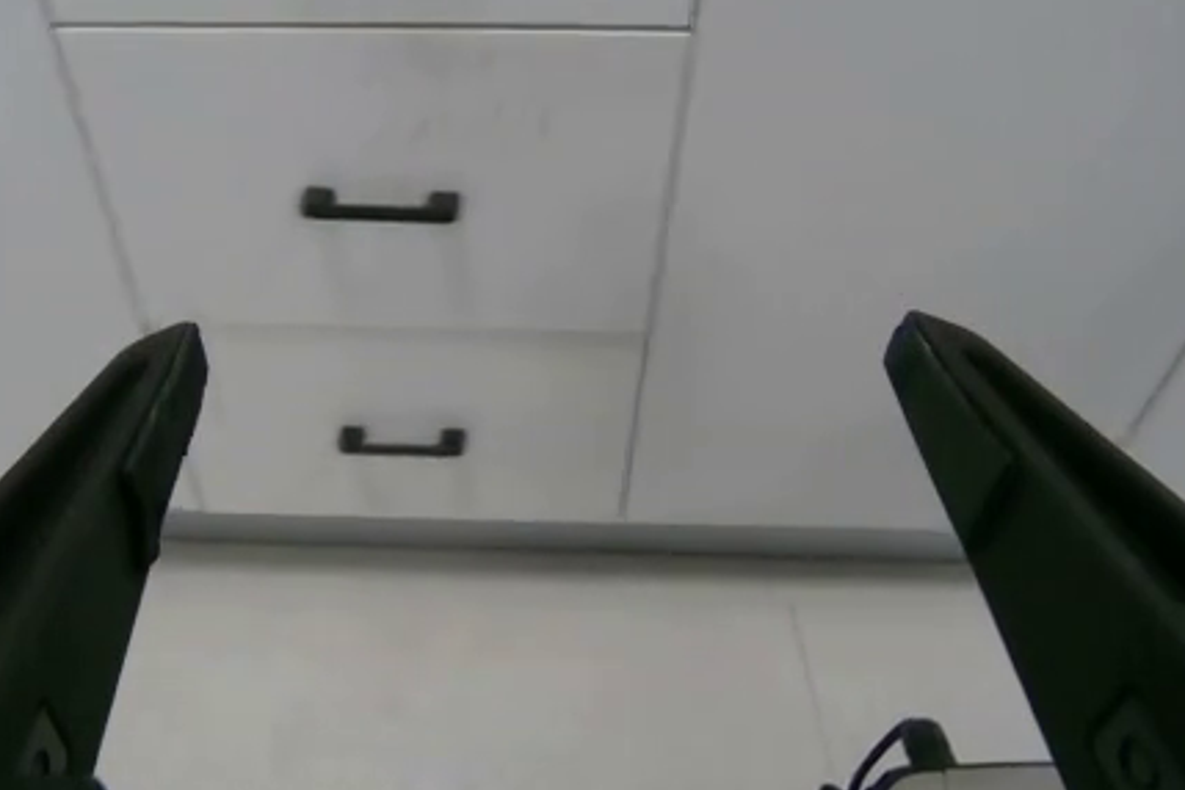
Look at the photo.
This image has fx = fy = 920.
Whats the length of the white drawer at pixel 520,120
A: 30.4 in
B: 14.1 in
B
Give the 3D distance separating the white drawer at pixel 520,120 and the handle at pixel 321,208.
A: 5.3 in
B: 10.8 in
A
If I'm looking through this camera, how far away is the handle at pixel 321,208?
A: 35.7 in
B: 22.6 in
B
